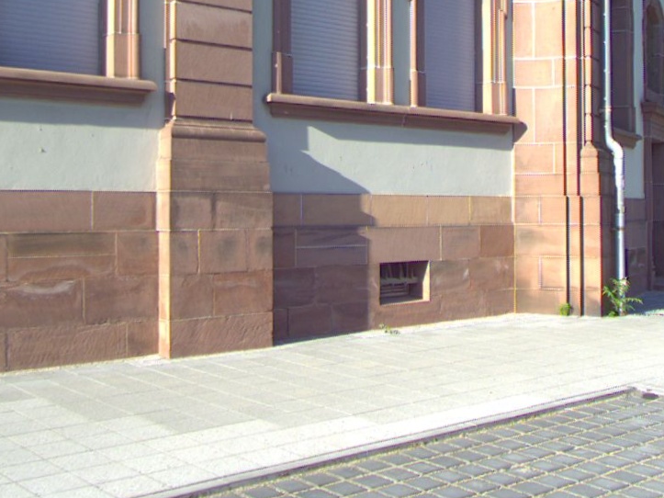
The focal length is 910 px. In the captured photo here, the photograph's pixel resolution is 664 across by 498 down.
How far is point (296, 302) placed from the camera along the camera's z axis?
949 cm

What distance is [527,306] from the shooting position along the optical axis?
11.9 meters

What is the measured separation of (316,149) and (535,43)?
3.78m

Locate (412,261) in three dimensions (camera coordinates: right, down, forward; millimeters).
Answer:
(963, 139, 11030)

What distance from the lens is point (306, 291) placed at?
31.4 ft

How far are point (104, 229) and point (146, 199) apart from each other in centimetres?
50

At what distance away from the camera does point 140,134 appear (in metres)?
8.36

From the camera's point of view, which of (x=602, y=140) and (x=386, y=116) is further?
(x=602, y=140)

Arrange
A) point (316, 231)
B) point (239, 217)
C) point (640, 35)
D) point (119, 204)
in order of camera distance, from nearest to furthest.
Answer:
point (119, 204) < point (239, 217) < point (316, 231) < point (640, 35)

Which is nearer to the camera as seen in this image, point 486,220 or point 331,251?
point 331,251

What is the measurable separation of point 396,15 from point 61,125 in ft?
14.2

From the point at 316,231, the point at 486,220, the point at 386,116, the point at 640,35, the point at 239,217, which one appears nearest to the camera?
the point at 239,217

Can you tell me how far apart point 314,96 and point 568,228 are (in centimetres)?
410

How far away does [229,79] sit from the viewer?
882 centimetres

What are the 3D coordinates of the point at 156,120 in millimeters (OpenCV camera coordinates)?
(-1648, -1157, 8450)

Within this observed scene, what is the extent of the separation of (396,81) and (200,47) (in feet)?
8.91

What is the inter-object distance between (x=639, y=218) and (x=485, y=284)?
169 inches

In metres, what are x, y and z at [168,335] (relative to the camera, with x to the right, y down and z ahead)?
(-1.50, 0.76, 8.36)

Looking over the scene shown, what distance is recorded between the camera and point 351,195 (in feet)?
32.8

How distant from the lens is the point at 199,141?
8489 mm

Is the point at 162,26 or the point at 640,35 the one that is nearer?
the point at 162,26

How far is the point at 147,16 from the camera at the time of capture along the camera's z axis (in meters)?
8.35

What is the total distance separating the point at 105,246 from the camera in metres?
8.07
